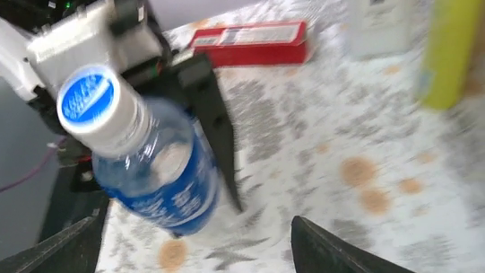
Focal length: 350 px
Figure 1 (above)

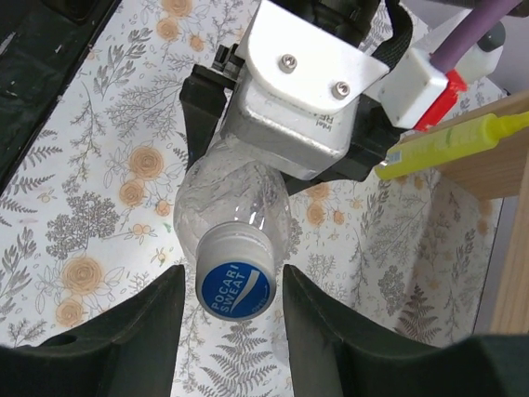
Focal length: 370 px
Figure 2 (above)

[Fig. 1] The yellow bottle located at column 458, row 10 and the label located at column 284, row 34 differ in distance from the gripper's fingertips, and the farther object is the label.
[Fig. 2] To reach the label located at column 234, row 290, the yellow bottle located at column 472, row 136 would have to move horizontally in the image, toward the left.
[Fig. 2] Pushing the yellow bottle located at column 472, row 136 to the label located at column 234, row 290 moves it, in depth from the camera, closer
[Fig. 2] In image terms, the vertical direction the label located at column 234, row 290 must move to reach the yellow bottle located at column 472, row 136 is up.
